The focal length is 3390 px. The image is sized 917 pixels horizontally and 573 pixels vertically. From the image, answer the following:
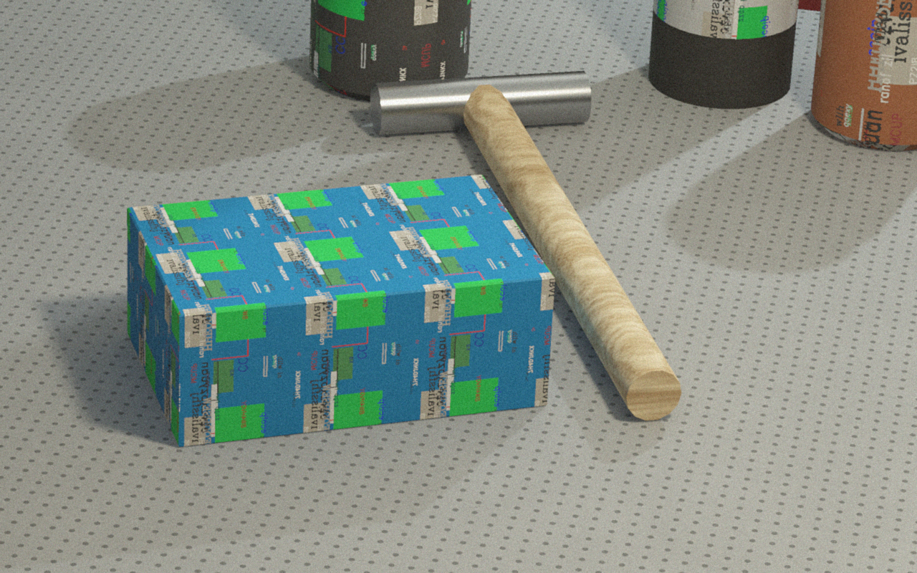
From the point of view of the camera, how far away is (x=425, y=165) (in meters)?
1.695

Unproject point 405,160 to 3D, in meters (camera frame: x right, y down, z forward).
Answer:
(-0.026, -0.063, 1.698)

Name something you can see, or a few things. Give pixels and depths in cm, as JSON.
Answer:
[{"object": "hammer", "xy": [541, 206], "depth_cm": 160.3}]

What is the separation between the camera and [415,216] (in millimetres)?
1497

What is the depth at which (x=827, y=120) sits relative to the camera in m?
1.739

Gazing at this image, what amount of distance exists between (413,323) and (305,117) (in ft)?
1.059

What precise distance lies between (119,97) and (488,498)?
0.434 meters

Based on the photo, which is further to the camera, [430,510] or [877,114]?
[877,114]

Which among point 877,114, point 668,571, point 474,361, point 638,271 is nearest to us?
point 668,571

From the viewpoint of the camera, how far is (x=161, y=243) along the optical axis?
146.3 cm

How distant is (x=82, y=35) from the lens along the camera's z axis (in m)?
1.822

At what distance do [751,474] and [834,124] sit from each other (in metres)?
0.348

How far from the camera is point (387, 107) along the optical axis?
5.605 ft

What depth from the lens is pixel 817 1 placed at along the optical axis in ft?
12.453

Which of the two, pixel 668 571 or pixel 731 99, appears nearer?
pixel 668 571

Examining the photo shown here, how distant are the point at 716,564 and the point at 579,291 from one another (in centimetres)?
20.4

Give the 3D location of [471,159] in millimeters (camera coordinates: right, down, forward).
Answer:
(6, -64, 1703)

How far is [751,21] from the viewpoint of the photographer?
1750 mm
